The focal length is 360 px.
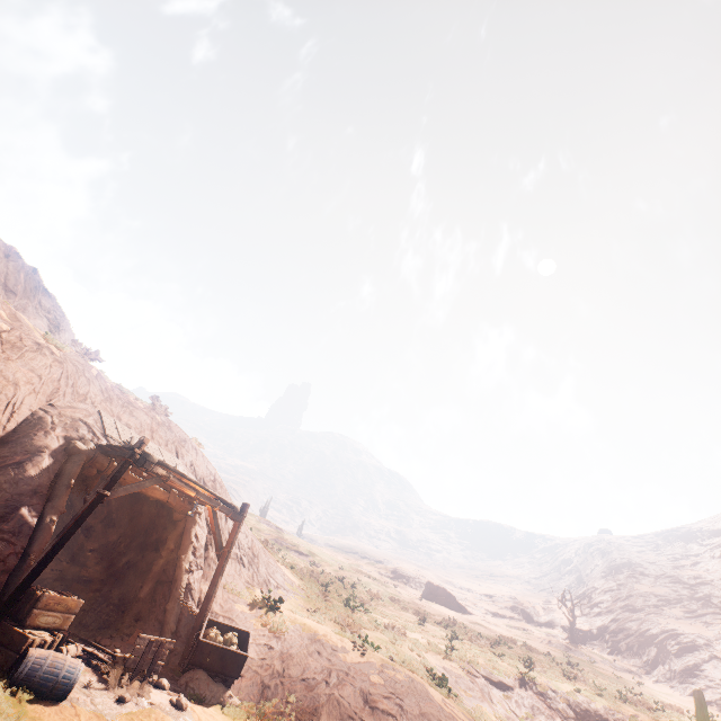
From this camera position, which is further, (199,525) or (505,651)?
(505,651)

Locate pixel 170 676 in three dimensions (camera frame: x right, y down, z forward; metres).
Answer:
(-5.21, 8.68, 9.90)

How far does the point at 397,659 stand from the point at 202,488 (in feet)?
37.4

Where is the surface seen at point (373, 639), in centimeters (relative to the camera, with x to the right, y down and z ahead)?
(58, 1257, 1625)

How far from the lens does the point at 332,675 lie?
10.9 metres

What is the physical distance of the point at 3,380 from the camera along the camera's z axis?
33.1 feet

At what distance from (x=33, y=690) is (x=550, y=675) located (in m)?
26.0

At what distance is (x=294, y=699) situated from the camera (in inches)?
395

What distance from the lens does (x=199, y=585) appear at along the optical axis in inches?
512

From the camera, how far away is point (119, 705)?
7.40m

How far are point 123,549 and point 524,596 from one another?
72.4 m

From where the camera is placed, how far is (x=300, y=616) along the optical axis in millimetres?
14258

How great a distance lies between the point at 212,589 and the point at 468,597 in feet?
207

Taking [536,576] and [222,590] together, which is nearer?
[222,590]

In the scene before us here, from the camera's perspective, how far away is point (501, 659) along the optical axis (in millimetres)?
22500

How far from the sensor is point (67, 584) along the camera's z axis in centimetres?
1372

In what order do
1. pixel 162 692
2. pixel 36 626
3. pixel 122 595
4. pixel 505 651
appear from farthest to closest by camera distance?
1. pixel 505 651
2. pixel 122 595
3. pixel 162 692
4. pixel 36 626

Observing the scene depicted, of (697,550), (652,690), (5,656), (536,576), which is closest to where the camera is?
(5,656)

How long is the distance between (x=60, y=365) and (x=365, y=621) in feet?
61.8

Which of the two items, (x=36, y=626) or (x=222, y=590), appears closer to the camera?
(x=36, y=626)

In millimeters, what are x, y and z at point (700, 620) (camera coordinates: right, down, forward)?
(43105, 32954, 45750)

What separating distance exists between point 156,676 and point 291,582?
9719 millimetres

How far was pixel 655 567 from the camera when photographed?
203 feet
